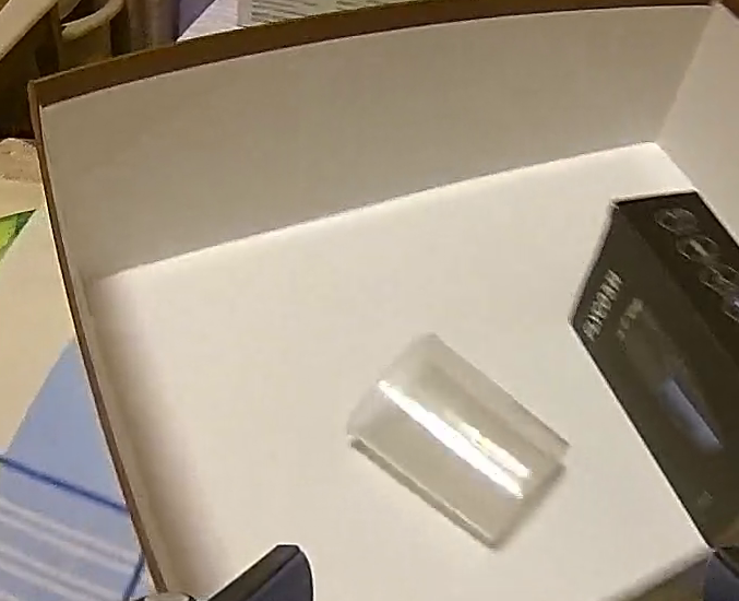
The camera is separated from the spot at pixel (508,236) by 15.8 inches.
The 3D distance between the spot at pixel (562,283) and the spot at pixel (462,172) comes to 3.1 inches.
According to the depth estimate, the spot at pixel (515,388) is 13.6 inches from the camera.
